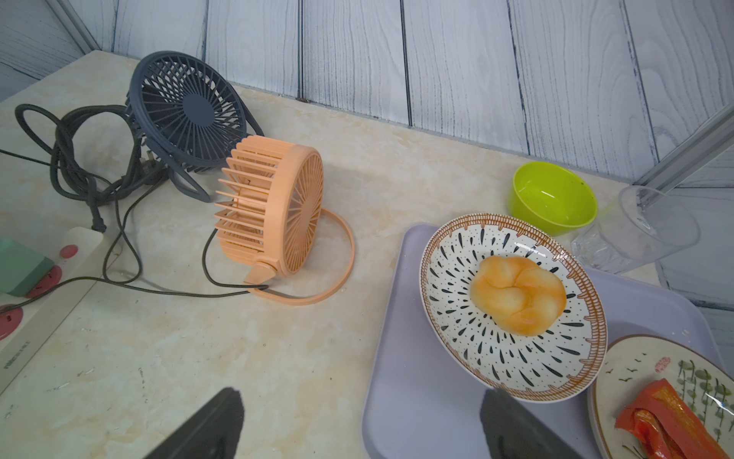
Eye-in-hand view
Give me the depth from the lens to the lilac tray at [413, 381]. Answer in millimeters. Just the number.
265
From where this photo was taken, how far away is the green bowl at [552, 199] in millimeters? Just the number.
392
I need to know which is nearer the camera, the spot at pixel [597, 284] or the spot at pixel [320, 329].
spot at pixel [320, 329]
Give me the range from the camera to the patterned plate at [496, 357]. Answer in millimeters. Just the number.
271
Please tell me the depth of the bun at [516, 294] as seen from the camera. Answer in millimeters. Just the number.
274
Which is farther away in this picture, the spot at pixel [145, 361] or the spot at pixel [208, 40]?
spot at pixel [208, 40]
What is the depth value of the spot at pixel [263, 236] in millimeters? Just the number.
221
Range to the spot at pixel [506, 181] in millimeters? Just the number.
426
